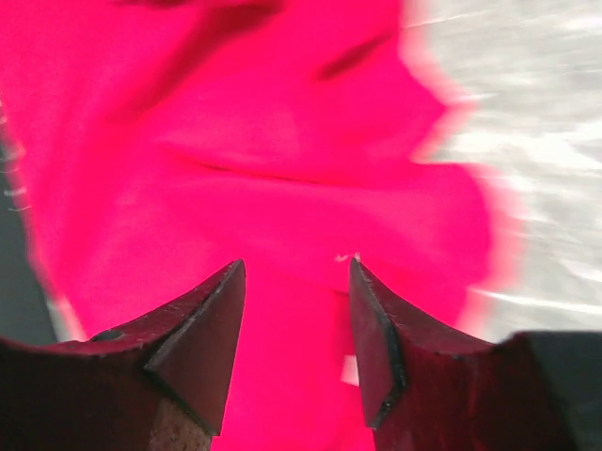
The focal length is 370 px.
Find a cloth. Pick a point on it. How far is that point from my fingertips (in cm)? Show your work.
Where the fingertips would meet: at (295, 269), depth ≈ 14.9 cm
Cloth: at (216, 132), depth ≈ 24.4 cm
Forward = object depth - fingertip depth = 24.4 - 14.9 = 9.5 cm
Right of the fingertips ≈ -5.5 cm
Down from the fingertips ≈ -7.9 cm
Straight-line distance = sqrt(forward^2 + right^2 + down^2) = sqrt(9.5^2 + (-5.5)^2 + (-7.9)^2) = 13.5 cm
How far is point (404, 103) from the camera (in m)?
0.242
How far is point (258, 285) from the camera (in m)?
0.269
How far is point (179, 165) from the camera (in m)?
0.257
